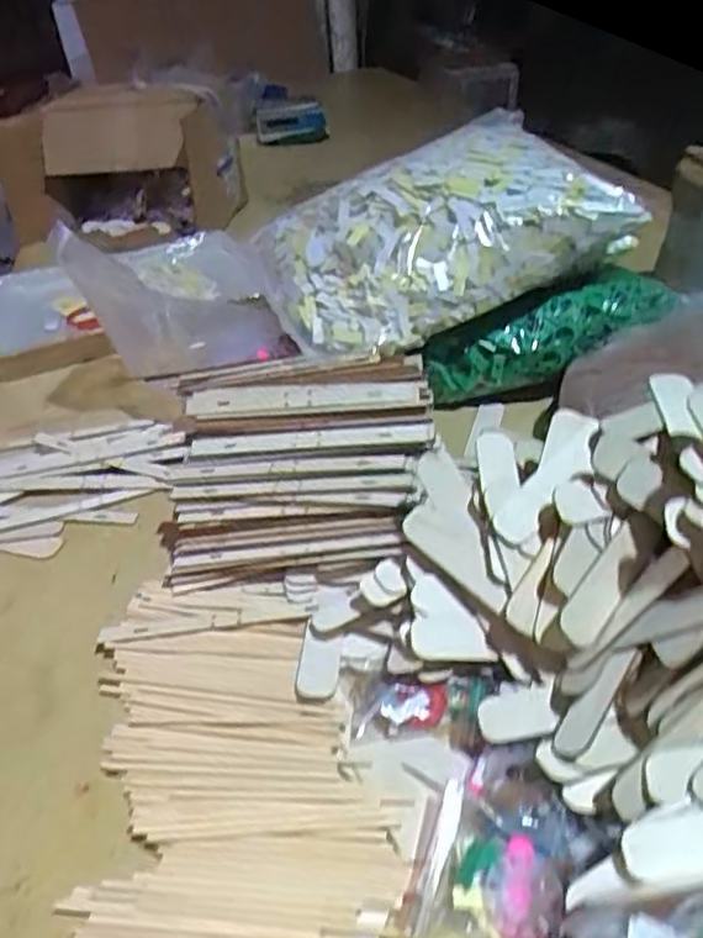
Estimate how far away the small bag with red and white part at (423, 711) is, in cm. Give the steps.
Edges: (355, 724), (482, 742)
True span ≈ 8.6 cm
Apparent span = √((482 − 355)² + (742 − 724)²) = 128 px
Focal length ≈ 710 px
Distance = focal length × true span ÷ apparent span = 710 × 8.6 ÷ 128 = 47.7 cm
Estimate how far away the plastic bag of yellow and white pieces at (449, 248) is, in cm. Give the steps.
Edges: (290, 336), (623, 187)
True span ≈ 38.4 cm
Apparent span = √((623 − 290)² + (336 − 187)²) = 365 px
Distance = focal length × true span ÷ apparent span = 710 × 38.4 ÷ 365 = 74.7 cm
